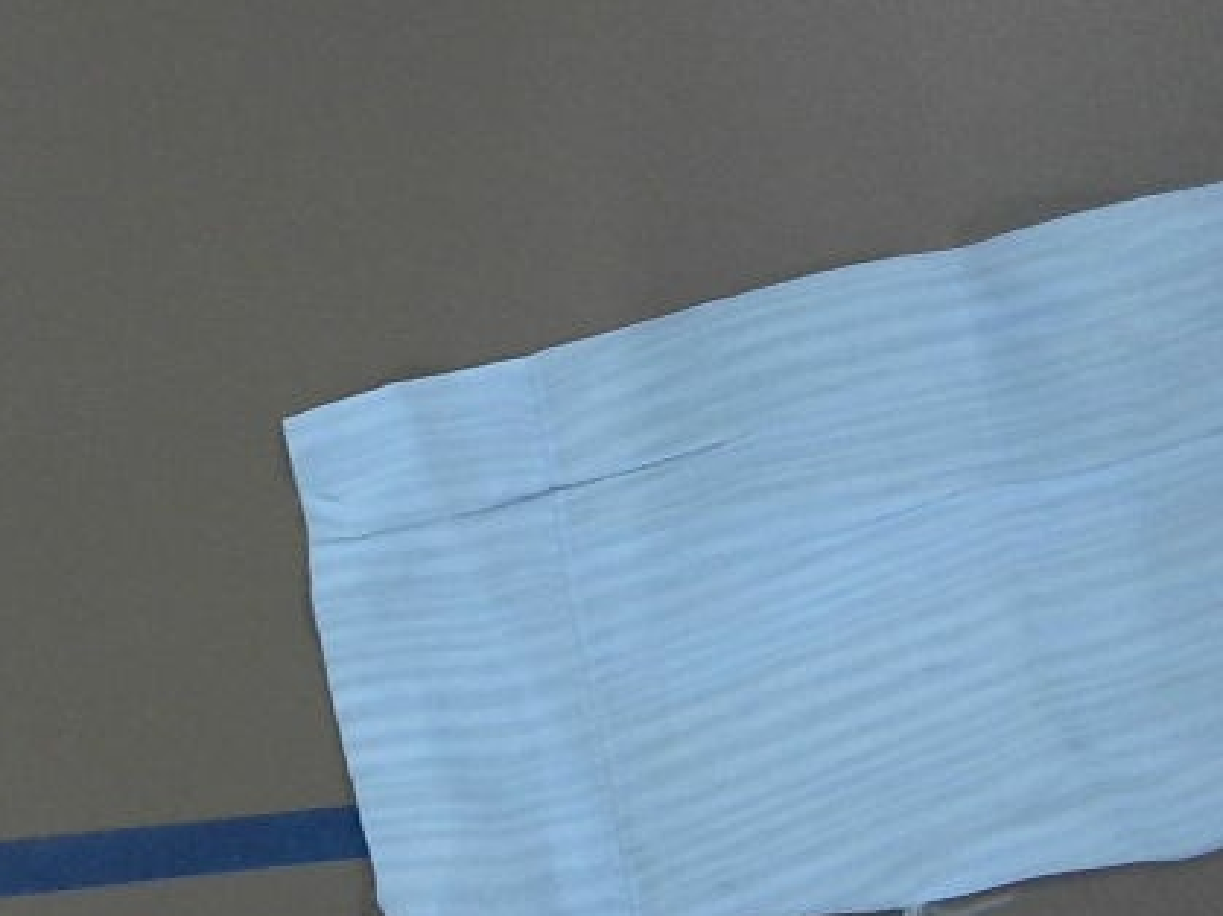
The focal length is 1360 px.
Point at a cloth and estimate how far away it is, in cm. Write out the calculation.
Pixel: (935, 576)
Opposite edges: (842, 270), (966, 891)
Size in the image = √((966 - 842)² + (891 - 270)²) = 633 px
True size ≈ 12.3 cm
Distance from the camera = focal length · true size / size in the image = 1360 · 12.3 / 633 = 26.4 cm
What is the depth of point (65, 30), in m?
0.263
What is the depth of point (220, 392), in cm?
25.9
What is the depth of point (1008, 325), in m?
0.271
